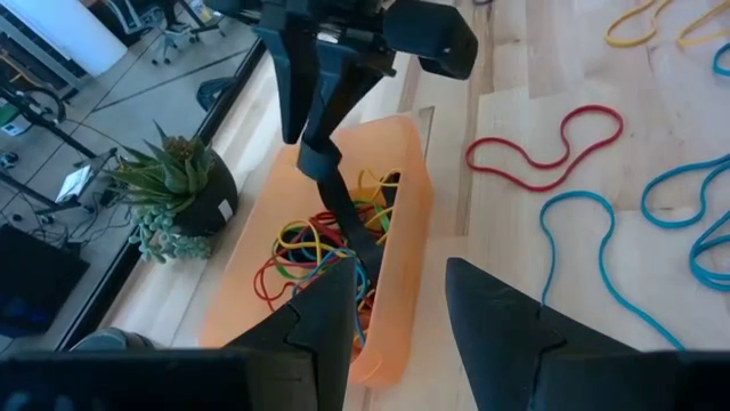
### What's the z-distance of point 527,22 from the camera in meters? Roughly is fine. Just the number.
0.4

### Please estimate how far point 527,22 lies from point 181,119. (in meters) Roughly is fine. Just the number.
3.0

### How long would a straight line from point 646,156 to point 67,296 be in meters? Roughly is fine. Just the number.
2.8

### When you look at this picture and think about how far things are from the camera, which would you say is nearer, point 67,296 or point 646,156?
point 646,156

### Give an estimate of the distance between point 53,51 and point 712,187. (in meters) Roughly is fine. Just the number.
5.0

